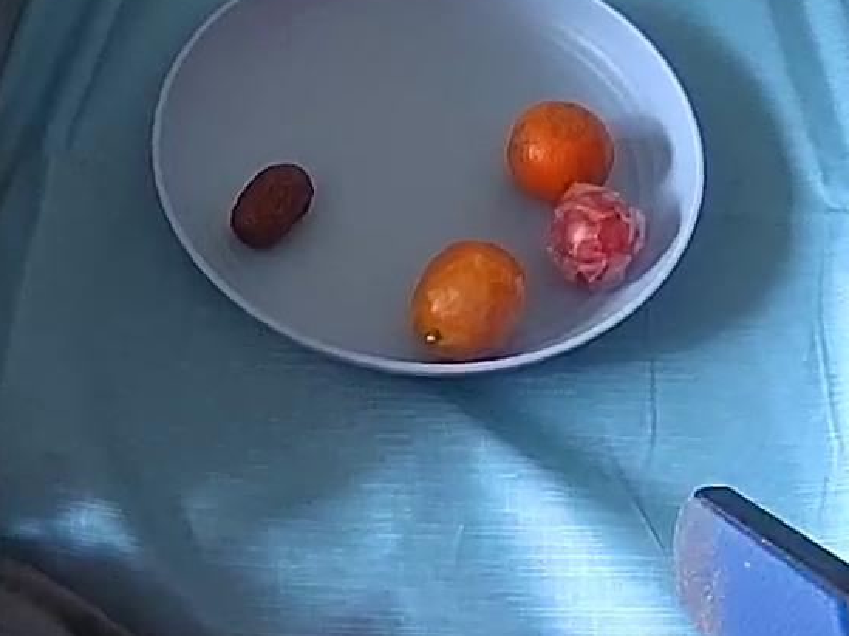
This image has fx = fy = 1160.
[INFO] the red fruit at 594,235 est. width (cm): 3.1
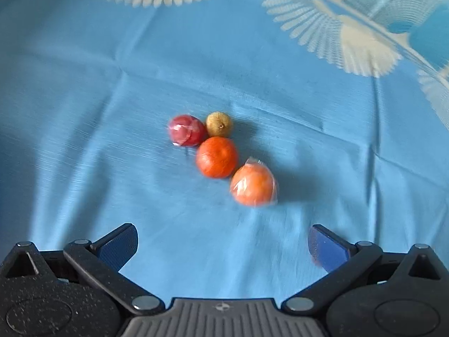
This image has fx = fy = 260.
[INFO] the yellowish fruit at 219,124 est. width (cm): 2.5
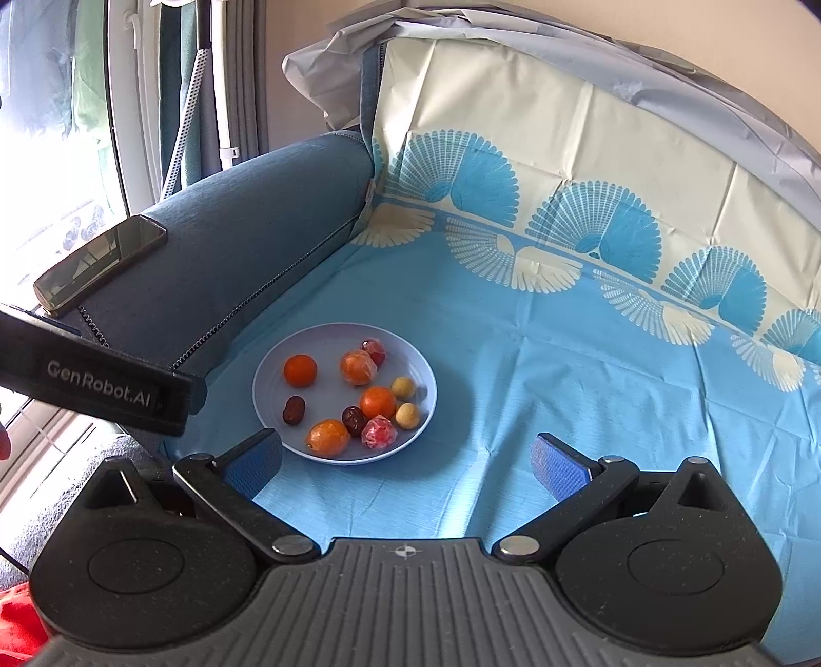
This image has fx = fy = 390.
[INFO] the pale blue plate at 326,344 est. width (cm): 19.4
